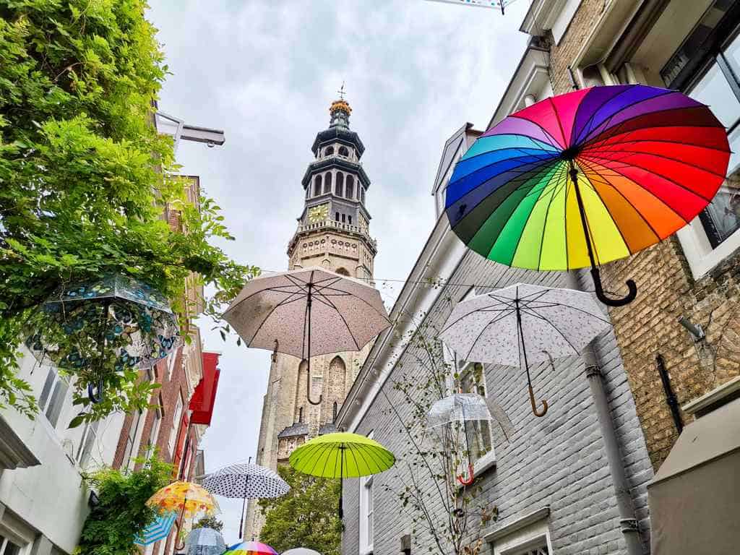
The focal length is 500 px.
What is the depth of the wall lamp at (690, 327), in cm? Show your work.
Endpoints: (683, 316), (703, 340)
Real size ≈ 23.5 cm
Apparent size = √((703 − 683)² + (340 − 316)²) = 31 px
Distance from the camera = focal length × real size / apparent size = 500 × 23.5 / 31 = 379.0 cm
